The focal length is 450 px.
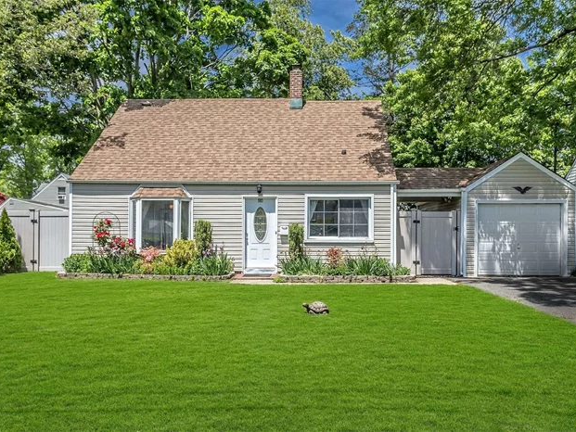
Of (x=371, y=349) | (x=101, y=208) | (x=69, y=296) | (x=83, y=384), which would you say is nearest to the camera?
(x=83, y=384)

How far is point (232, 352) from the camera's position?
5.48 metres

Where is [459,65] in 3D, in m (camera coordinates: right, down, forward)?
(5.16, -4.54, 13.63)

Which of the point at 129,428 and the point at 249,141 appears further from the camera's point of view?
the point at 249,141

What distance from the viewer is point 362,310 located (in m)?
8.13

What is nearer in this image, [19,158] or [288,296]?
[288,296]

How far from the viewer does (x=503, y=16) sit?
42.0 ft

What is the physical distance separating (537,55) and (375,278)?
8209 millimetres

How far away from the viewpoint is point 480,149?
22913 mm

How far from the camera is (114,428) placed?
353cm

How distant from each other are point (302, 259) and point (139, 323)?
6357 mm

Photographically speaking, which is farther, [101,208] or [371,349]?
[101,208]

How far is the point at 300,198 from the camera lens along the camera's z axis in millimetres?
13678

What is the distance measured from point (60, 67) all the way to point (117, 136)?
5.81m

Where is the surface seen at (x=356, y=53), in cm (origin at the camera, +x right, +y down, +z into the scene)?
(255, -604, 1683)

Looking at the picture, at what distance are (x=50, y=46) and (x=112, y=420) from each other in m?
16.6

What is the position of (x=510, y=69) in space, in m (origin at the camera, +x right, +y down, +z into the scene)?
(6.81, -4.47, 13.84)

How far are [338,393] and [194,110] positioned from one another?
1418 cm

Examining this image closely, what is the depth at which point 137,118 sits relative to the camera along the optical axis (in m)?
16.2

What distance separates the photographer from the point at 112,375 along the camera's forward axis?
4.67 metres

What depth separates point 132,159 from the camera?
14.5 m

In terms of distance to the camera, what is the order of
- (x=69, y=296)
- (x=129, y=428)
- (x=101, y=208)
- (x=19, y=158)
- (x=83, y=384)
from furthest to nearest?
1. (x=19, y=158)
2. (x=101, y=208)
3. (x=69, y=296)
4. (x=83, y=384)
5. (x=129, y=428)

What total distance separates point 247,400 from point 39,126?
64.7 feet
